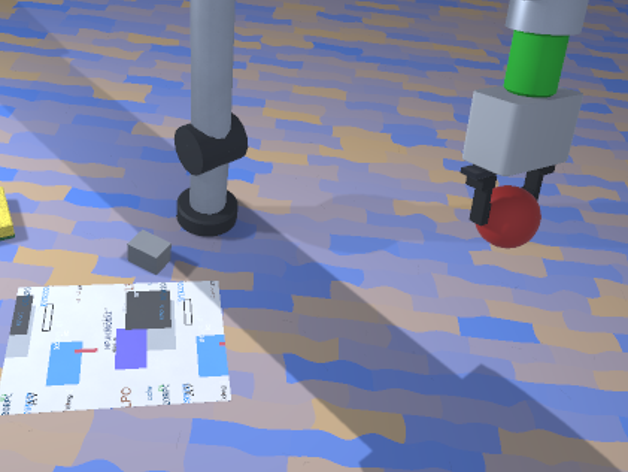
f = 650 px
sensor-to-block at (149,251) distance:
0.97 metres.
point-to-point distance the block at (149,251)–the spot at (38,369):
0.23 metres.
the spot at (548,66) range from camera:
0.55 metres.
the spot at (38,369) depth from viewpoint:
0.84 metres.
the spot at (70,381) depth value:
0.84 metres.
